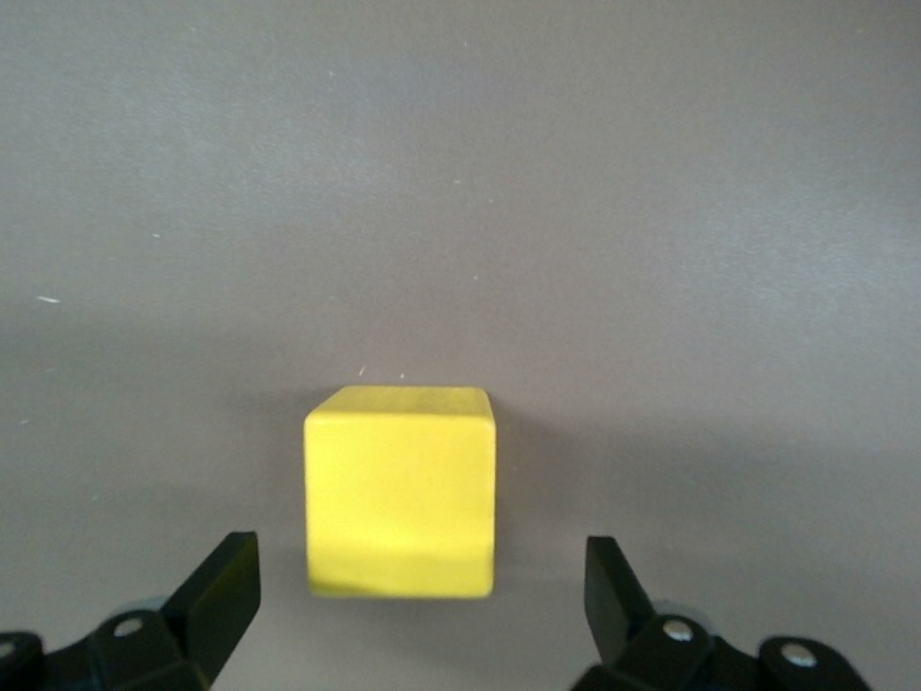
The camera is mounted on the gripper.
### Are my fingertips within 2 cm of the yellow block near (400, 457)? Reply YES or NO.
NO

